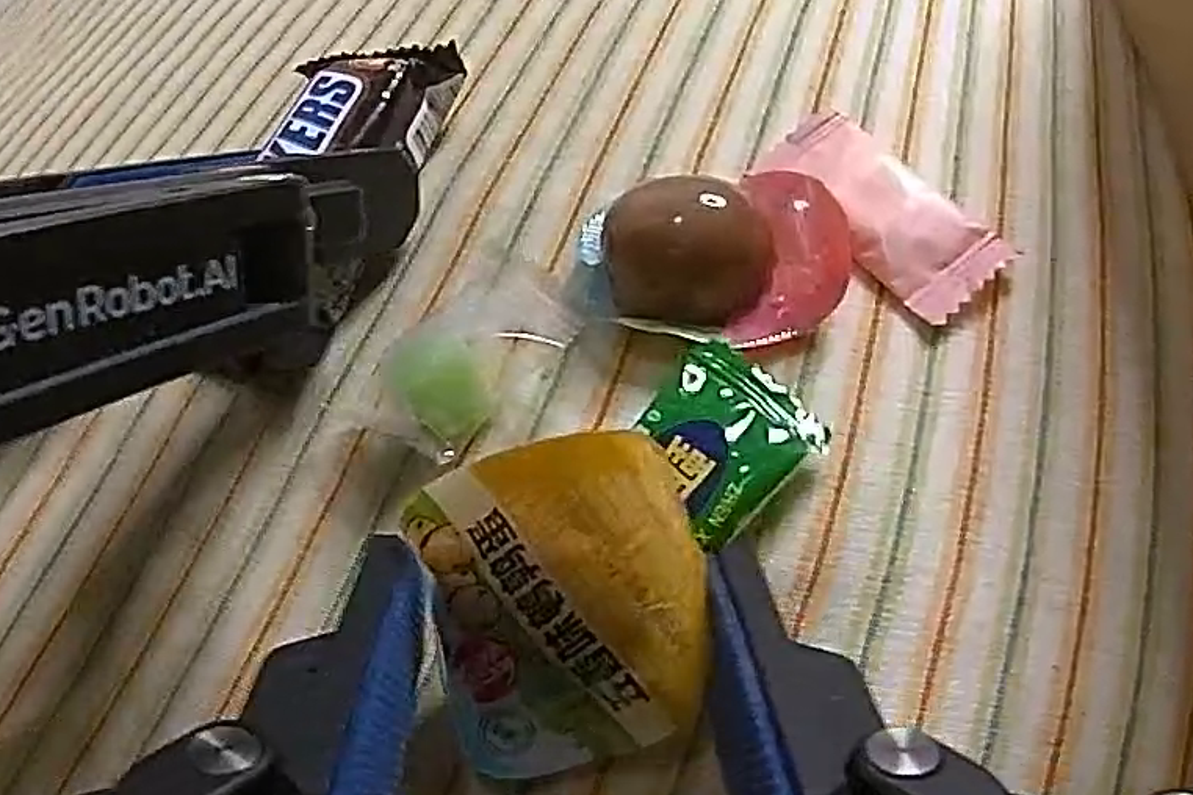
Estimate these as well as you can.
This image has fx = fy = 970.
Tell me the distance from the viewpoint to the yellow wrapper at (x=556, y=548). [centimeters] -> approximately 10.5 centimeters
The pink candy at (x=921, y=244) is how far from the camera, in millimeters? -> approximately 152 millimeters
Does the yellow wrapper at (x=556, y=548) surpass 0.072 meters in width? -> no
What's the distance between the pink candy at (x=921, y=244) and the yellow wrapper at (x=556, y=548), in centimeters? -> approximately 8.6 centimeters
